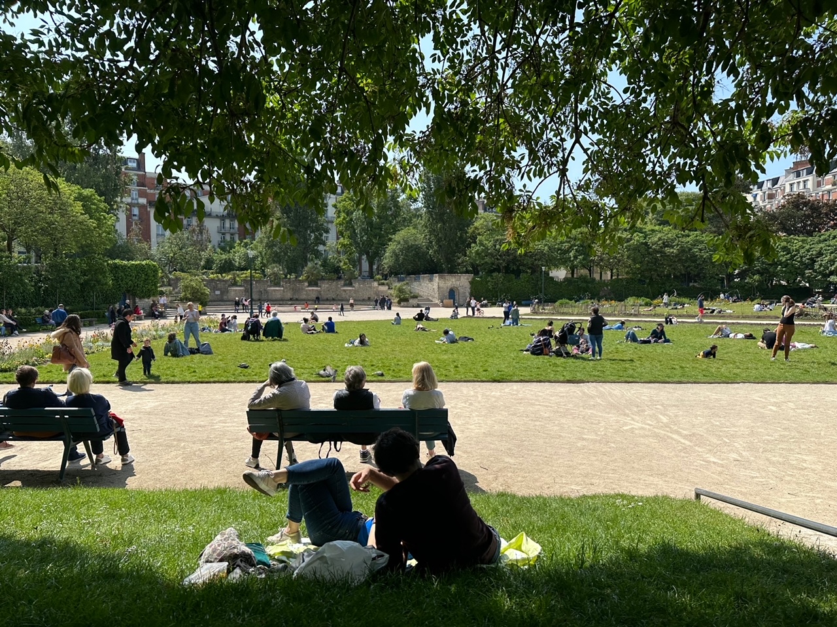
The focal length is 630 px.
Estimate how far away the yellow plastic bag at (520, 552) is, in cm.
397.7
